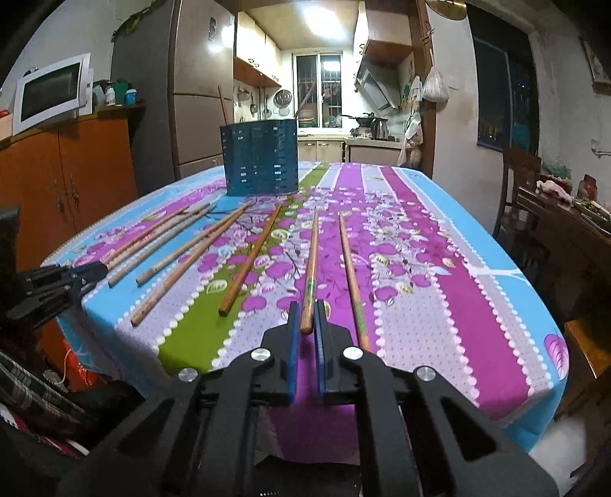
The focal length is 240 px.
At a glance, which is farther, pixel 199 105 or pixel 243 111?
pixel 243 111

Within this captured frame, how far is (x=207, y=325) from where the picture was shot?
0.495 ft

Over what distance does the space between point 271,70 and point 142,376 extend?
3.387m

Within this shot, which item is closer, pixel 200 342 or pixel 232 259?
pixel 200 342

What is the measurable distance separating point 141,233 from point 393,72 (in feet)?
8.474

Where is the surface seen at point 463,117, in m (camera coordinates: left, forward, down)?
(-1.065, 1.132, -0.926)

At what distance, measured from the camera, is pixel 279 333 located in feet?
0.315

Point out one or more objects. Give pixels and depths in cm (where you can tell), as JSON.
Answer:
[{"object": "holder", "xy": [262, 157], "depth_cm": 38.9}, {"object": "orange wooden cabinet", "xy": [76, 172]}, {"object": "chair", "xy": [519, 180]}, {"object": "microwave", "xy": [50, 94]}]

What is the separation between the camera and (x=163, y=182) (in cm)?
97.4

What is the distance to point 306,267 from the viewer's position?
8.42 inches

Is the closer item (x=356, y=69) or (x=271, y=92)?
(x=356, y=69)

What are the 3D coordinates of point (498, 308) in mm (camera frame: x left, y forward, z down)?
(-164, 146, 48)

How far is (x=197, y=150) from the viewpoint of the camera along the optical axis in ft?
3.329

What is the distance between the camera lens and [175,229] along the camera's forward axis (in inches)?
11.98

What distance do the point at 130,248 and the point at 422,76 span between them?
1.821 m

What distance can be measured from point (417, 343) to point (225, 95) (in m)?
1.524

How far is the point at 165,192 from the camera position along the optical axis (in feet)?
1.790

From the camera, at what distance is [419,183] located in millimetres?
531
